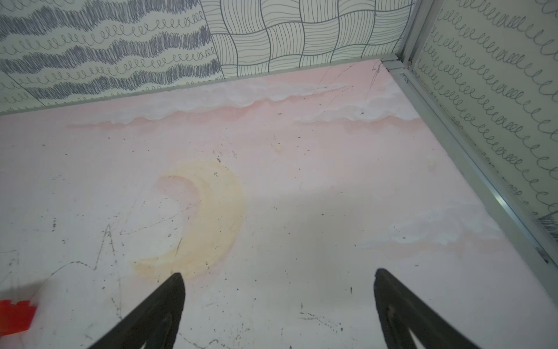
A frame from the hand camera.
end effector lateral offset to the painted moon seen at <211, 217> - Left by 0.08 m
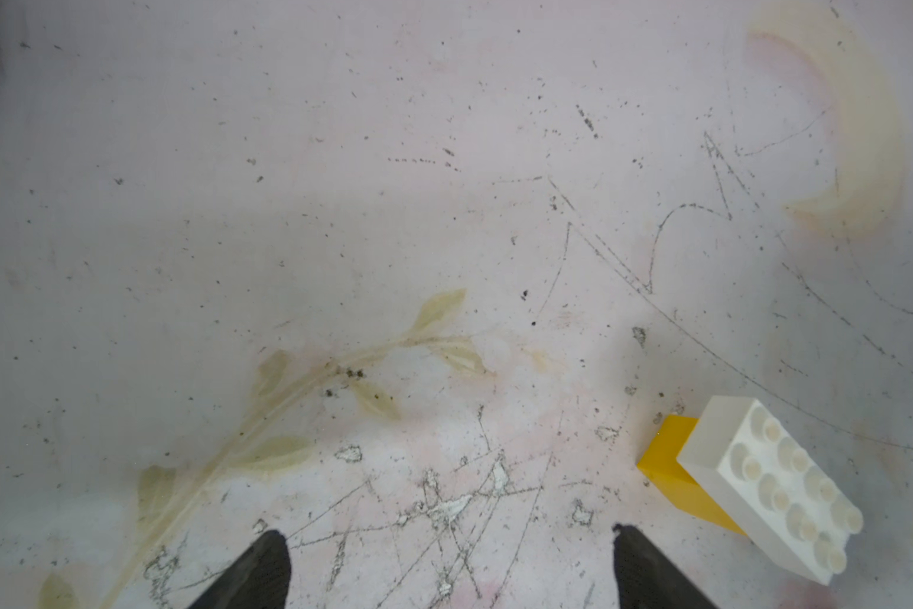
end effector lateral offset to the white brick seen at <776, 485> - Right by 0.12 m
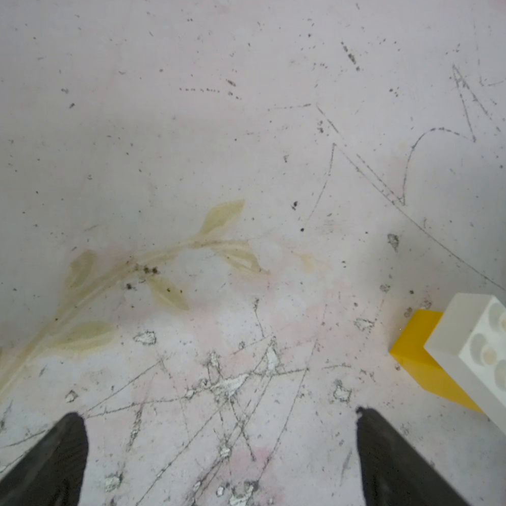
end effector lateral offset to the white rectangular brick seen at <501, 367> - Right by 0.12 m
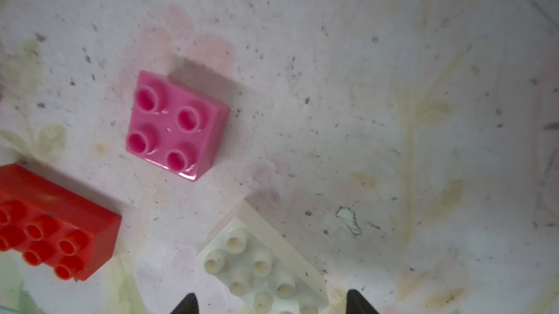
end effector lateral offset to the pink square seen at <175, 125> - Left by 0.04 m
